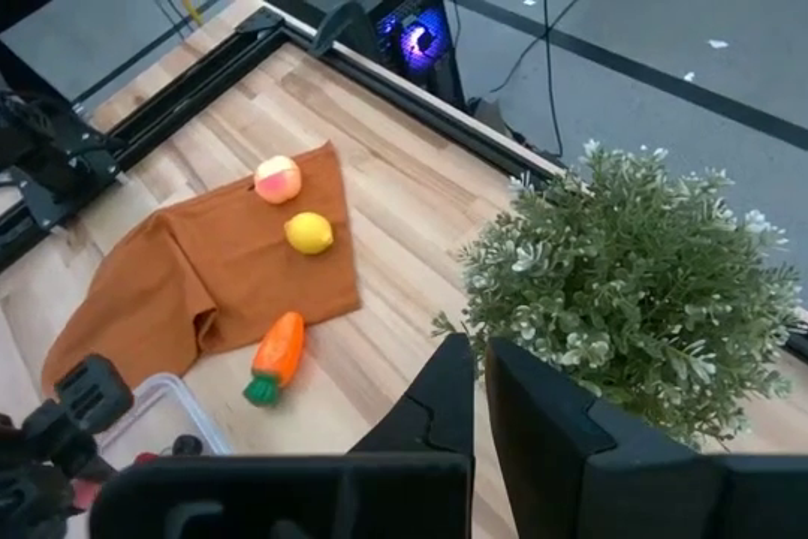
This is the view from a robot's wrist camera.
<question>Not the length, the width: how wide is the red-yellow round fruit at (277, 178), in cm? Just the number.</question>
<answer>5.3</answer>
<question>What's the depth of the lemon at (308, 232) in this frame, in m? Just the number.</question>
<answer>0.502</answer>
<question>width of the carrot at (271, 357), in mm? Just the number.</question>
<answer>41</answer>
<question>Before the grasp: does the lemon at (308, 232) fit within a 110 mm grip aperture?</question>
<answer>yes</answer>
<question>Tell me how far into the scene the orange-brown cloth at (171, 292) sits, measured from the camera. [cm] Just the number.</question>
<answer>54.9</answer>
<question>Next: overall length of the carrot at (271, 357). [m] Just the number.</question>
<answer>0.093</answer>
